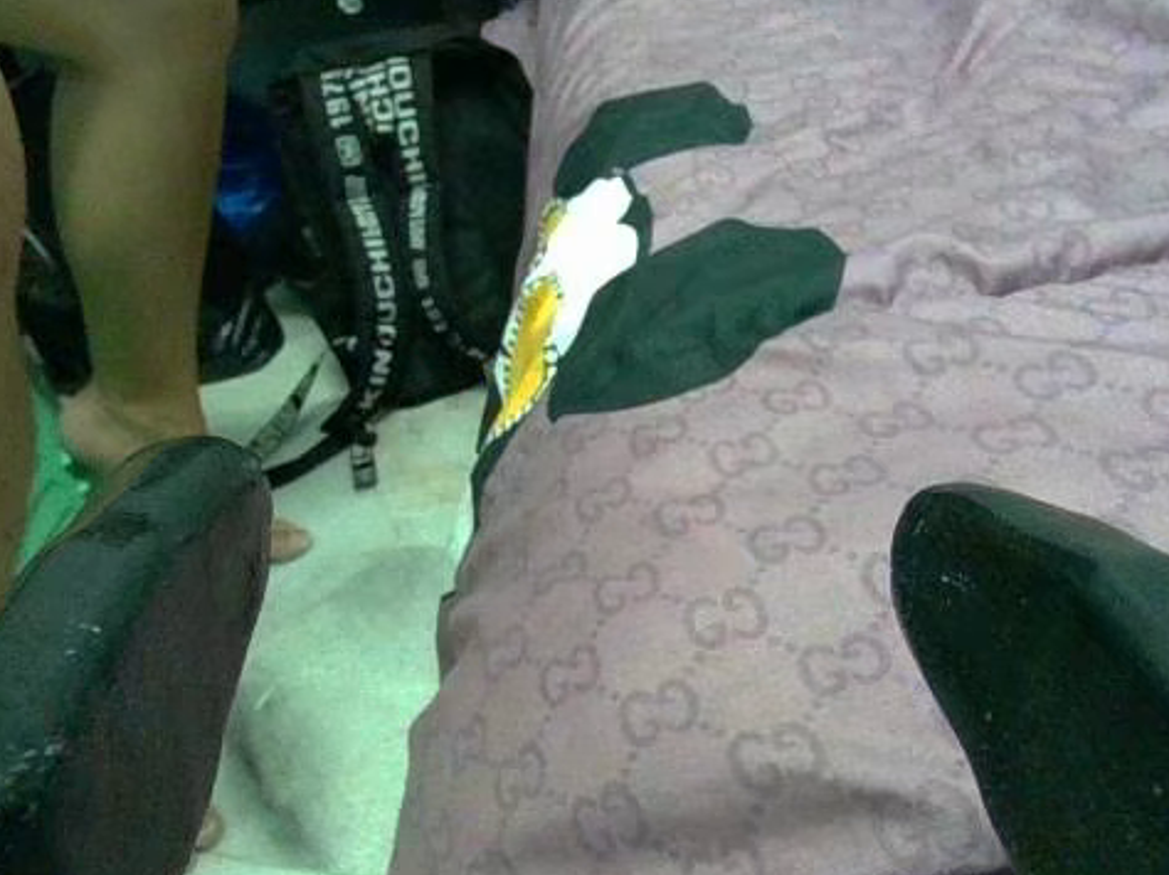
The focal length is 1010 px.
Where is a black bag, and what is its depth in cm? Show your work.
Position in the image: (405, 144)
Endpoints: (396, 405), (401, 38)
Size in the image = sqrt((401 - 396)^2 + (405 - 38)^2) = 367 px
True size: about 35.9 cm
Depth = focal length * true size / size in the image = 1010 * 35.9 / 367 = 98.8 cm
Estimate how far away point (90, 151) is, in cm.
65.5
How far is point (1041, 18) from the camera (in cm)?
43.2
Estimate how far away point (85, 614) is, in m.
0.065
